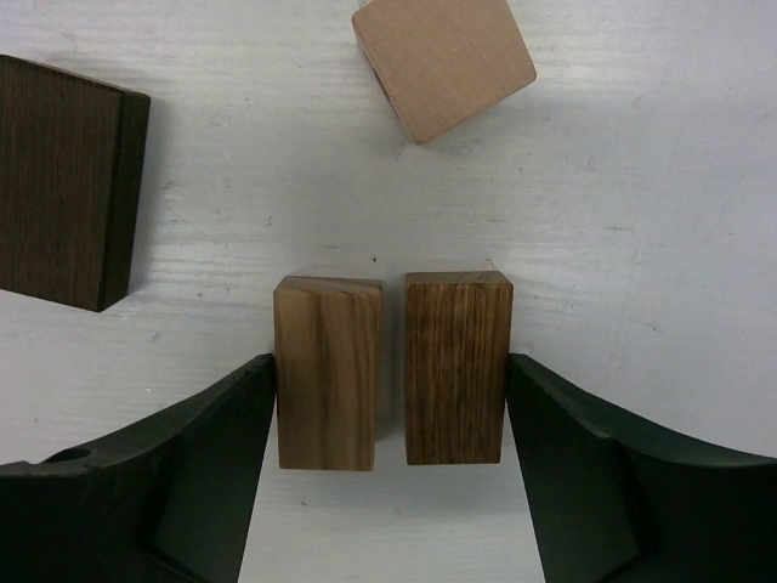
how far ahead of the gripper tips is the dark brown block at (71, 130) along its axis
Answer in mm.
About 23 millimetres along the axis.
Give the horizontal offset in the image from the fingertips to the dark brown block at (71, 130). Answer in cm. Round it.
8 centimetres to the left to line up with the dark brown block at (71, 130).
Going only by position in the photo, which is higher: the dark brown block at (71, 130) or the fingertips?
The dark brown block at (71, 130) is higher in the photo.
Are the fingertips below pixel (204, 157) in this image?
Yes.
